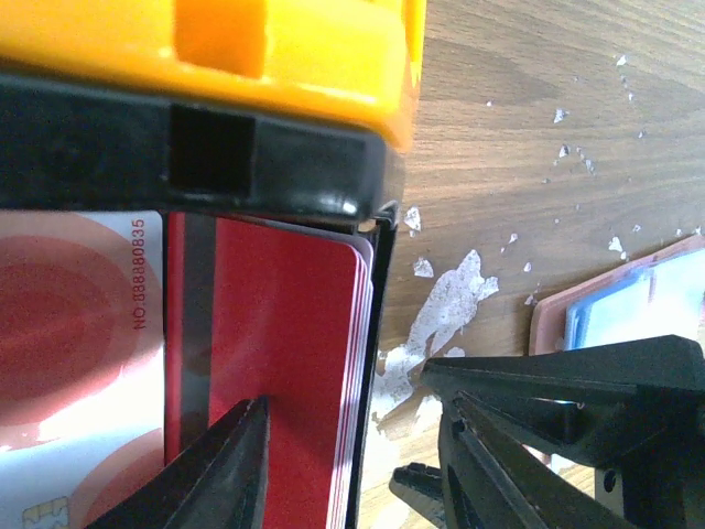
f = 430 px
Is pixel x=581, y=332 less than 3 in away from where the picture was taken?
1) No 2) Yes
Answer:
1) No
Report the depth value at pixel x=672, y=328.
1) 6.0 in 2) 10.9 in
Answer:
2) 10.9 in
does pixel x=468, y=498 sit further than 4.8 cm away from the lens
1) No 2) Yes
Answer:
2) Yes
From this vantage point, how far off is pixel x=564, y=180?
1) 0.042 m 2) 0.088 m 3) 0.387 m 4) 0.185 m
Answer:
4) 0.185 m
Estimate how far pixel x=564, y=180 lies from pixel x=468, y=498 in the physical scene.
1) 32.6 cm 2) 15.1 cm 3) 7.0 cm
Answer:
2) 15.1 cm
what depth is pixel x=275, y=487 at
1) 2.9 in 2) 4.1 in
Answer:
2) 4.1 in
